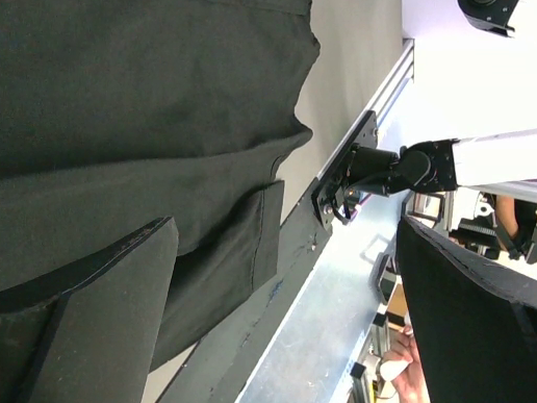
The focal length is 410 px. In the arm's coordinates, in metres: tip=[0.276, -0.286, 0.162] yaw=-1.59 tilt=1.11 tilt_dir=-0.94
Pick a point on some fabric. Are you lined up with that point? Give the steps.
Fabric: at (122, 91)
Going straight down, the gripper lands at: (87, 176)
Error right in the image ≈ 0.041 m
Error up in the image ≈ 0.040 m
Image right, in the arm's axes = (cos(yaw), sin(yaw)) = (cos(-1.59), sin(-1.59)) = (-0.019, -1.000)
Image up, in the arm's axes = (-sin(yaw), cos(yaw)) = (1.000, -0.019)
Move = error right × image right + error up × image up = 0.041 × (-0.019, -1.000) + 0.040 × (1.000, -0.019) = (0.039, -0.042) m
Target = tip + move = (0.276, -0.286) + (0.039, -0.042) = (0.315, -0.328) m
Distance to move = √(0.039² + (-0.042)²) = 0.057 m
Lined up (within 0.02 m)? 0.057 ≥ 0.02, so no
